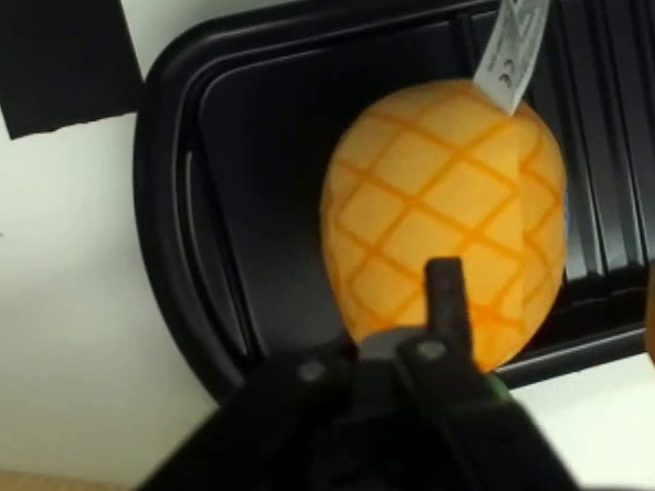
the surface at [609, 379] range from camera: 331 mm
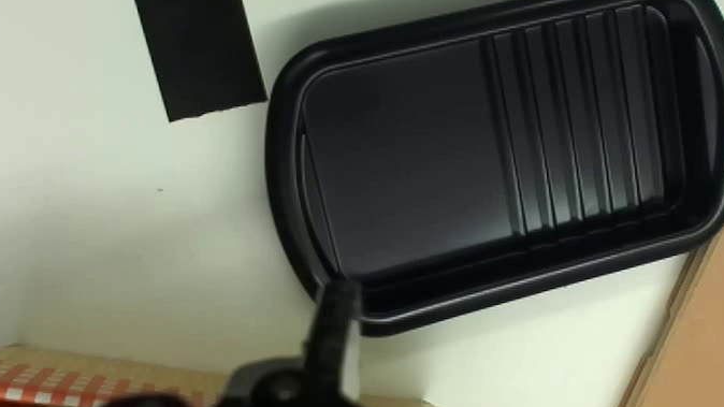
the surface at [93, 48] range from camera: 391 mm
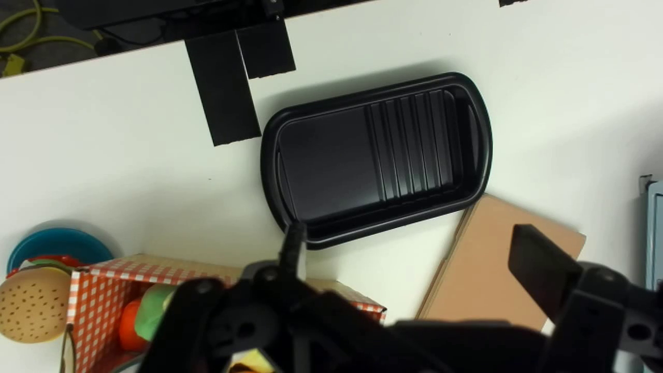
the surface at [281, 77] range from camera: 394 mm
